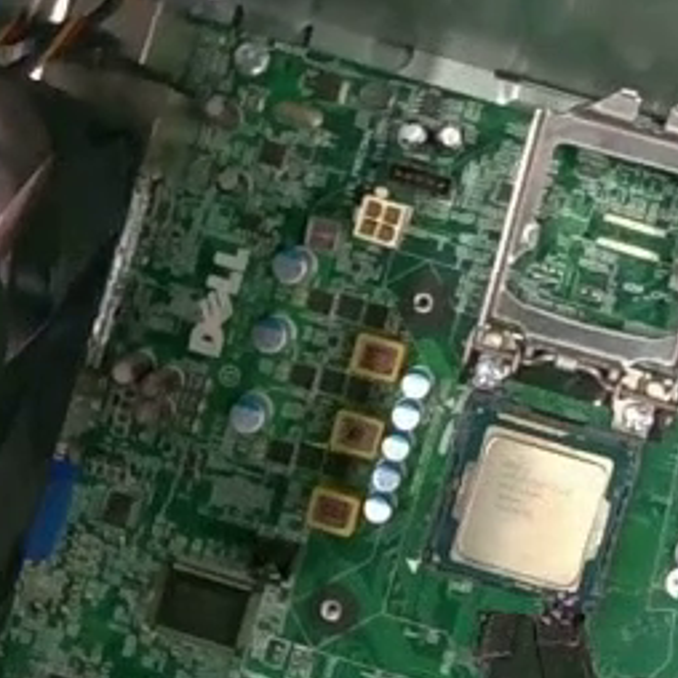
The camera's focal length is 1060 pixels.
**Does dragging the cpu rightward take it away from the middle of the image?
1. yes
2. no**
1.

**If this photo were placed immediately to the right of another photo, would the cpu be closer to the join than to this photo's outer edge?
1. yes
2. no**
2.

